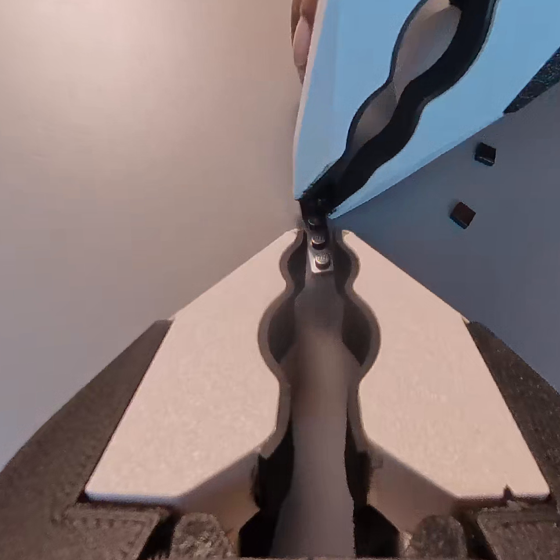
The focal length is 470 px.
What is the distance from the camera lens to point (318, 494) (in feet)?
0.47

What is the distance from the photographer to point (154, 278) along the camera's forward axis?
0.498 feet

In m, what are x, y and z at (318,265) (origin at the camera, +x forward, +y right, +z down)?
(0.159, 0.014, -0.005)

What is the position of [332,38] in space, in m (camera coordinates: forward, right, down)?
(0.121, 0.014, -0.063)

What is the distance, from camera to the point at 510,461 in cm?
6.6

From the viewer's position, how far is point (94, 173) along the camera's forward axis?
0.16 meters

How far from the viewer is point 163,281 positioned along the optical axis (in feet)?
0.50

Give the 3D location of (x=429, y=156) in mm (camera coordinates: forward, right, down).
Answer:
(143, 48, -39)

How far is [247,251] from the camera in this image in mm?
161

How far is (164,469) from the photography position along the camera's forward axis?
69 mm

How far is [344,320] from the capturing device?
0.11 metres

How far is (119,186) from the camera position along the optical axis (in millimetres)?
158
